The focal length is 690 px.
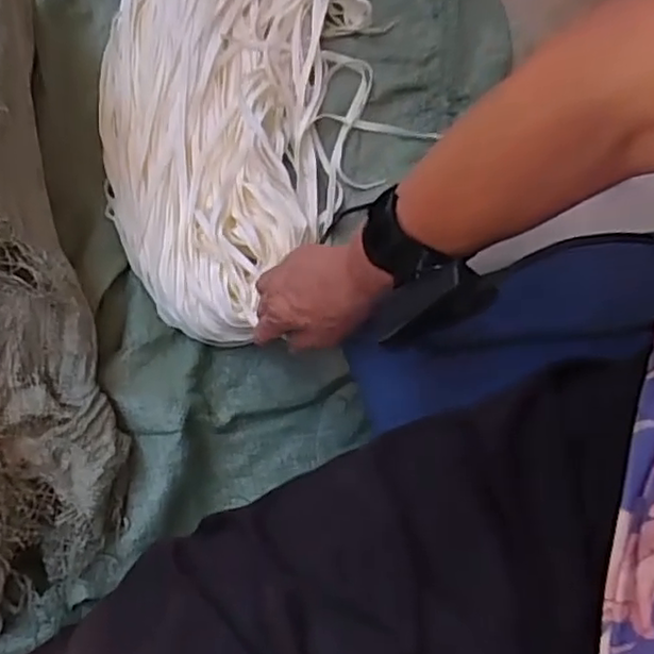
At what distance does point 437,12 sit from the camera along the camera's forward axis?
0.837 metres

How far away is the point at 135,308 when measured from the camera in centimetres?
65.5

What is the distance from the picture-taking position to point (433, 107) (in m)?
0.801

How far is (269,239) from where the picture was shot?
0.648 m

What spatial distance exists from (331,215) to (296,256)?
19.9 cm

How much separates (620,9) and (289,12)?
50.6 cm

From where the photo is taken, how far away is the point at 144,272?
0.662m

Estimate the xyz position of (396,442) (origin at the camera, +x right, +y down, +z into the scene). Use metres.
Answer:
(0.032, 0.062, 0.373)

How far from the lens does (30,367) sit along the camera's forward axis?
0.535 meters

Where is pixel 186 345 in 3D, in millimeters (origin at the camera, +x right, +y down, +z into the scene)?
(-141, 19, 655)

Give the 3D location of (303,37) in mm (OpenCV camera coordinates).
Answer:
(-35, -304, 767)

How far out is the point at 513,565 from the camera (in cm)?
32.6

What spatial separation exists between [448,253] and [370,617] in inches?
8.46

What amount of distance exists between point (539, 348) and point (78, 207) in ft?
1.386

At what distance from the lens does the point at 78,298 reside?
21.76 inches

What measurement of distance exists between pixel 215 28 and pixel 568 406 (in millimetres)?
551

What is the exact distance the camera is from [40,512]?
0.530 m
